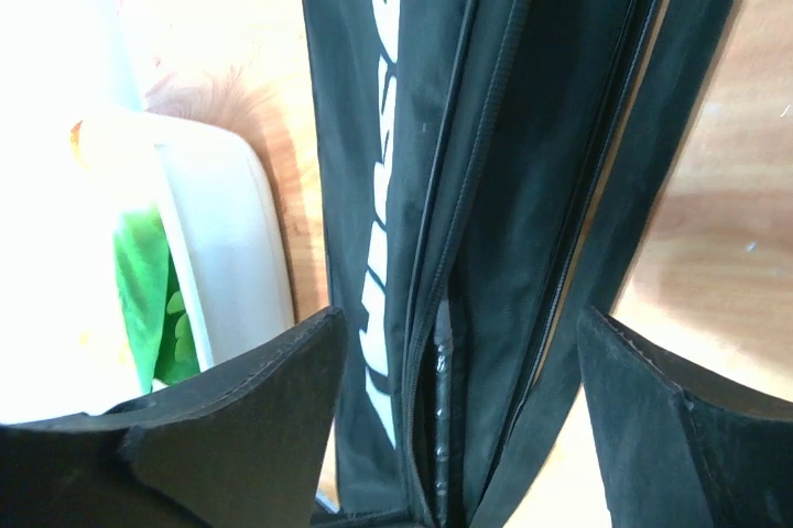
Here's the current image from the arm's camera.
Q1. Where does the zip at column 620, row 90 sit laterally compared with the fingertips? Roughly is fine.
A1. 0.05 m to the right.

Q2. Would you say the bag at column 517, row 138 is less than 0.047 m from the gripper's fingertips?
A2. No.

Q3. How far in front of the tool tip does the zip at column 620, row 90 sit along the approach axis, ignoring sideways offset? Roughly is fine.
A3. 0.05 m.

